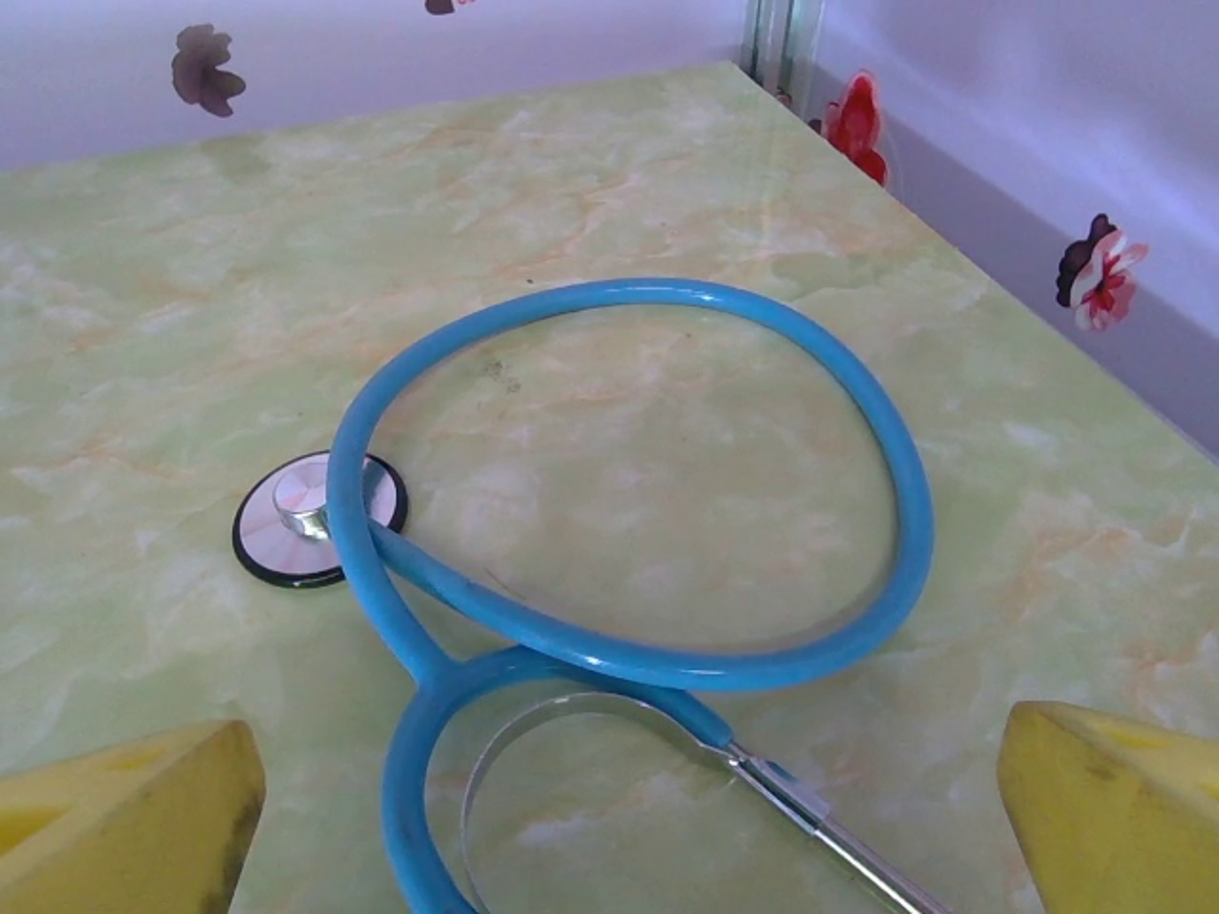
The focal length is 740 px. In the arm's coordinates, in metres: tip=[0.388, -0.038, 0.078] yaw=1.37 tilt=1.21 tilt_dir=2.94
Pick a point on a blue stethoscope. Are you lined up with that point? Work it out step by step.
Blue stethoscope: pixel (629, 299)
Where the gripper would land if lowered vertically: (633, 893)
Offset right in the picture ≈ 0.004 m
Offset up in the picture ≈ 0.186 m
Picture right, in the arm's axes = (cos(yaw), sin(yaw)) = (cos(1.37), sin(1.37)) = (0.199, 0.980)
Picture up, in the arm's axes = (-sin(yaw), cos(yaw)) = (-0.980, 0.199)
Move = offset right * picture right + offset up * picture up = 0.004 * (0.199, 0.980) + 0.186 * (-0.980, 0.199) = (-0.181, 0.041) m
Target = tip + move = (0.388, -0.038) + (-0.181, 0.041) = (0.207, 0.003) m
Length of the move = sqrt((-0.181)^2 + 0.041^2) = 0.186 m
Lined up (within 0.02 m)? 0.186 >= 0.02, so no
